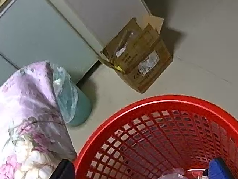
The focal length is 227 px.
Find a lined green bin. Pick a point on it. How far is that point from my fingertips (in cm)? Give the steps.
Where the fingertips would meet: pixel (143, 168), depth ~ 12.9 cm
Lined green bin: pixel (73, 99), depth ~ 117.6 cm
Ahead = object depth - fingertip depth = 117.6 - 12.9 = 104.7 cm
Right of the fingertips ~ -36.5 cm
Down from the fingertips ~ -6.9 cm
Total distance = sqrt(ahead**2 + right**2 + down**2) = sqrt(104.7**2 + (-36.5)**2 + (-6.9)**2) = 111.1 cm
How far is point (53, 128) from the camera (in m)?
0.35
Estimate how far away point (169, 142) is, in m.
0.30
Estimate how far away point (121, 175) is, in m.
0.29
